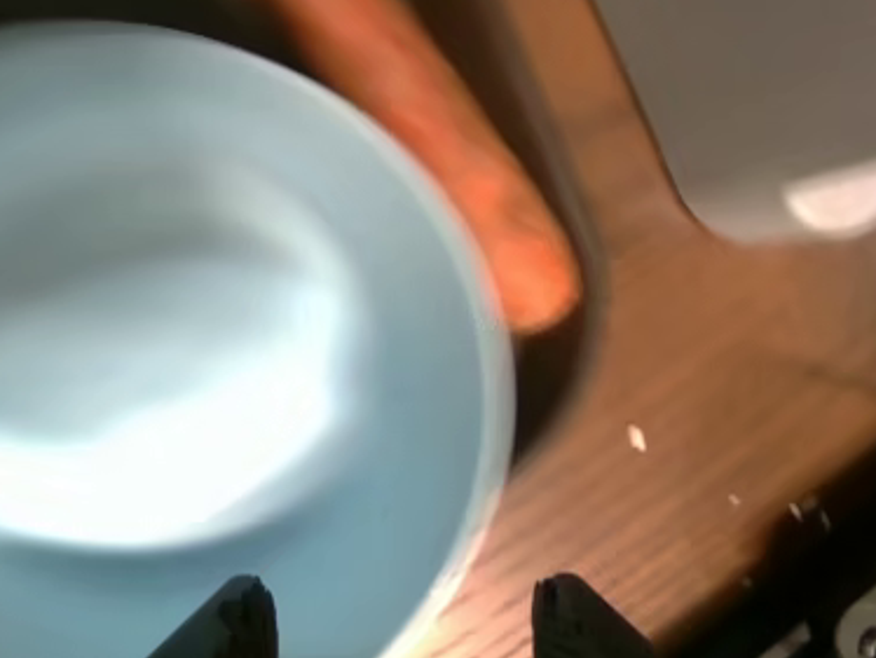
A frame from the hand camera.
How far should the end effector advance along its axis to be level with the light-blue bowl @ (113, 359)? about 6.5cm
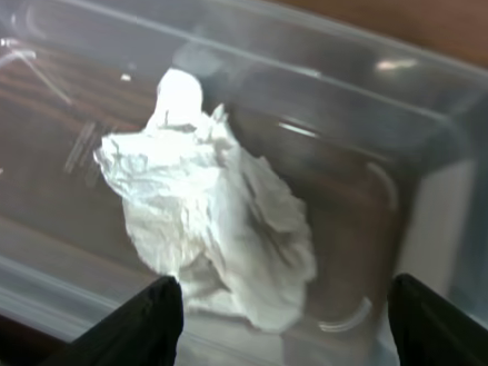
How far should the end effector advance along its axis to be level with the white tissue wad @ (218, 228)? about 7.7cm
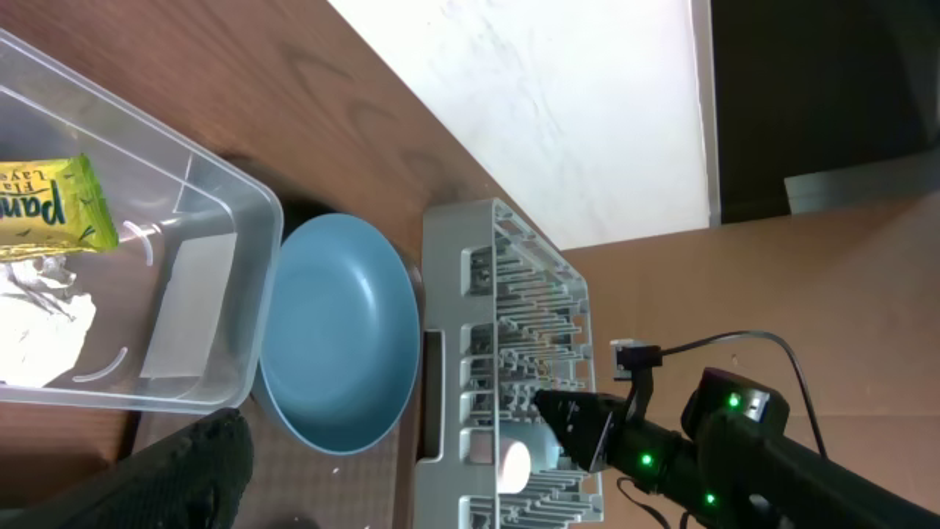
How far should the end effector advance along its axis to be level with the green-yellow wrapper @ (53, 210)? about 14.5cm
